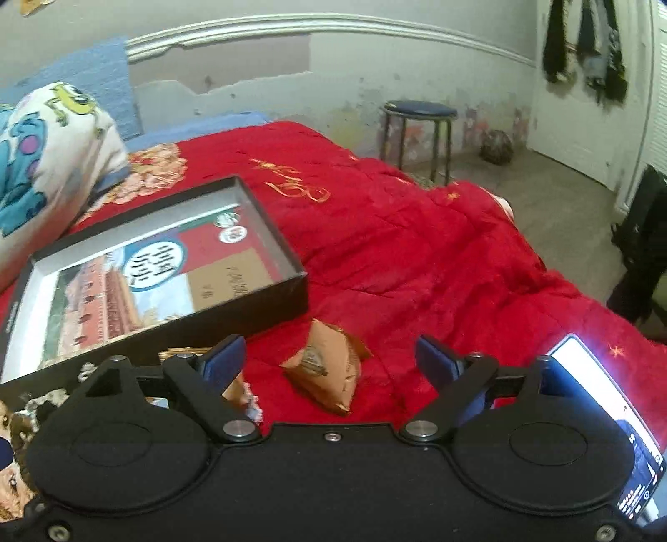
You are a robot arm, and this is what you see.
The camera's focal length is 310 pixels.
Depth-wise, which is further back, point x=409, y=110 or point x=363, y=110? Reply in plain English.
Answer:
Farther: point x=363, y=110
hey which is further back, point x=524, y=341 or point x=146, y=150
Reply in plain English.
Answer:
Farther: point x=146, y=150
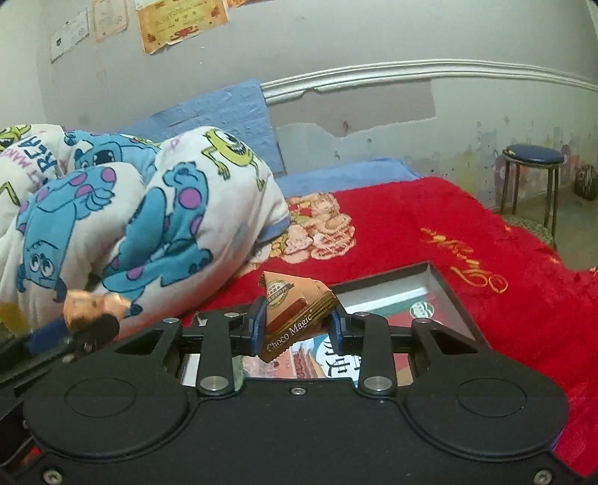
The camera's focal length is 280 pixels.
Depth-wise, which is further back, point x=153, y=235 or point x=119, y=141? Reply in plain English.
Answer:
Farther: point x=119, y=141
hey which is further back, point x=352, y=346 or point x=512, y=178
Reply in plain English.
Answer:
Farther: point x=512, y=178
